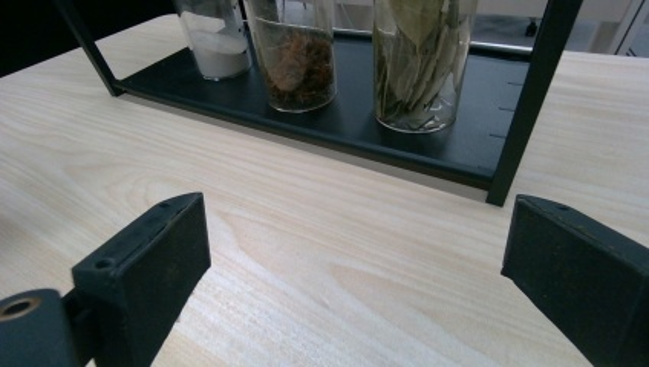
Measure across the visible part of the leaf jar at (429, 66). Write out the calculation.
True size ≈ 6.0 cm
Edges: (374, 66), (464, 66)
Size in the image = 464 − 374 = 90 px
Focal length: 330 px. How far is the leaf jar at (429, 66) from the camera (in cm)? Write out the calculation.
Distance from the camera = focal length × true size ÷ size in the image = 330 × 6.0 ÷ 90 = 22.0 cm
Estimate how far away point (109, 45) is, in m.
0.497
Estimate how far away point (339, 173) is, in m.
0.236
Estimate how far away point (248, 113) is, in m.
0.278
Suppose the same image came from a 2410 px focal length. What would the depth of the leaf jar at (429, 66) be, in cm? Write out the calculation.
Distance from the camera = focal length × true size ÷ size in the image = 2410 × 6.0 ÷ 90 = 160.7 cm
